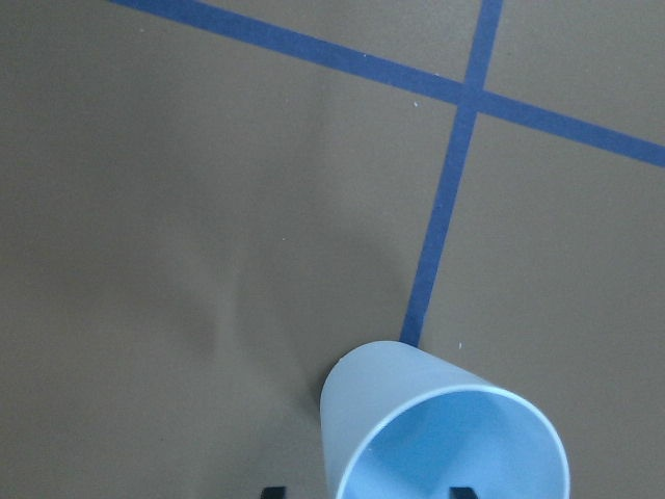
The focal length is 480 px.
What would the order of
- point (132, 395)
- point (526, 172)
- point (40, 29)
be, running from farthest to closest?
point (526, 172)
point (132, 395)
point (40, 29)

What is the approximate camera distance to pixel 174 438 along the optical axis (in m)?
0.213

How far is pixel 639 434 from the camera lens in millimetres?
260

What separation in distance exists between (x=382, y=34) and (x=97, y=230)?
146 mm

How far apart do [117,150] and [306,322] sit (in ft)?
0.351

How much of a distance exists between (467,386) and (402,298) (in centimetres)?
6.3

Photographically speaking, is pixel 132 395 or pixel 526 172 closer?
pixel 132 395

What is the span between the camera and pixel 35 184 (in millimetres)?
191

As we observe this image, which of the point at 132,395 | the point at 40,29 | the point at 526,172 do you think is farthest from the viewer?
the point at 526,172

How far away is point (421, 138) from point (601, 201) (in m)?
0.098

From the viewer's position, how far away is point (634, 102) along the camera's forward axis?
0.771 feet

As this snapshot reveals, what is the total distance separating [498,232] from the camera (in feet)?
0.755

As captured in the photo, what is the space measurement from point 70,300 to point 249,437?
3.84 inches

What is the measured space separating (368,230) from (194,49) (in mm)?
105

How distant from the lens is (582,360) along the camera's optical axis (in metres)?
0.247

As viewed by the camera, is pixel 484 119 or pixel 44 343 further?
pixel 484 119

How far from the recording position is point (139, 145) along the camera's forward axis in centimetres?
19.6

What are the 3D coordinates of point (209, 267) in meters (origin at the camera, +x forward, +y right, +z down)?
(0.207, -0.053, 0.007)

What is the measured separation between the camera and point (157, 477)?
214mm

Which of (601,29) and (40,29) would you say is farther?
(601,29)

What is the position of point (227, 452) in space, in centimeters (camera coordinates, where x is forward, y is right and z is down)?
(21.8, -4.8, 9.1)

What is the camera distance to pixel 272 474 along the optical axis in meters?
0.224

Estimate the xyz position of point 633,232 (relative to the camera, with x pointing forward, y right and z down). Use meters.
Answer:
(0.244, 0.152, -0.010)
